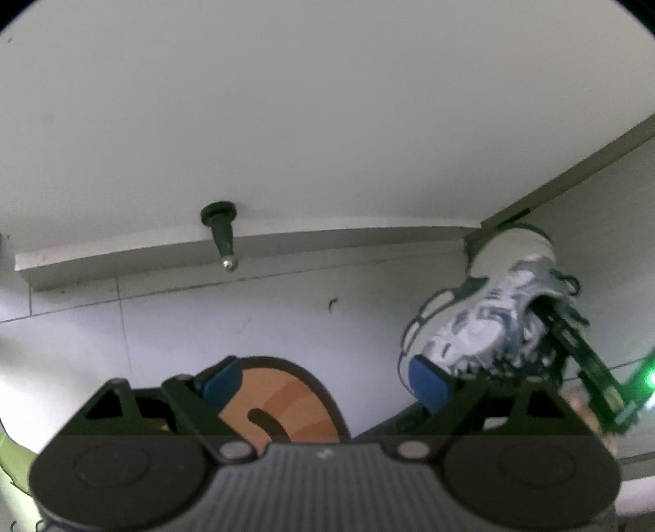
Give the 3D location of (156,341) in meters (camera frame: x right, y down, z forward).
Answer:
(-0.218, 0.070, 0.344)

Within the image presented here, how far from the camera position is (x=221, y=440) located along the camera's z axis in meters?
0.061

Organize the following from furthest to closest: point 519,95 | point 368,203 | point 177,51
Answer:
point 368,203
point 519,95
point 177,51

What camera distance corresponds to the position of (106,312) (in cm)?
31.8

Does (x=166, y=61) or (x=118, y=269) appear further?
(x=118, y=269)

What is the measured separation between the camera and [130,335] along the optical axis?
1.075ft

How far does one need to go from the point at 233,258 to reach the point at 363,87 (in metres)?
0.208

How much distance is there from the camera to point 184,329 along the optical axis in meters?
0.368

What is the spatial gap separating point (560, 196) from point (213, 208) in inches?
27.56

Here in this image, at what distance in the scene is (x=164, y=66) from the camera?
128mm

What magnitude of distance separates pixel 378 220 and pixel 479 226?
378 mm

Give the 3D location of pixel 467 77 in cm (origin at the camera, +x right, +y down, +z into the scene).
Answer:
(13.1, -19.3, 20.3)

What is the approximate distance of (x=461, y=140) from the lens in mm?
311

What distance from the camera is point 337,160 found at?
0.980 feet

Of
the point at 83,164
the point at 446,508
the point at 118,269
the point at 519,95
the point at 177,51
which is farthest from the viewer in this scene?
the point at 118,269

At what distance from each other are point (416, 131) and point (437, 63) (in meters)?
0.097

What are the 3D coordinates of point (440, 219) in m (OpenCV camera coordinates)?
(0.240, -0.140, 0.583)

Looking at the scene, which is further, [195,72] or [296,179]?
[296,179]

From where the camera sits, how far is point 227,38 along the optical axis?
0.128 meters

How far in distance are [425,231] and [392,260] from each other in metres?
0.094

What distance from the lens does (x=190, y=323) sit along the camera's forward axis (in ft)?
1.231

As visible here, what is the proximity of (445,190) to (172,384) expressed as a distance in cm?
48.4

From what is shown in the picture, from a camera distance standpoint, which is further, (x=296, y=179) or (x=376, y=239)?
(x=376, y=239)
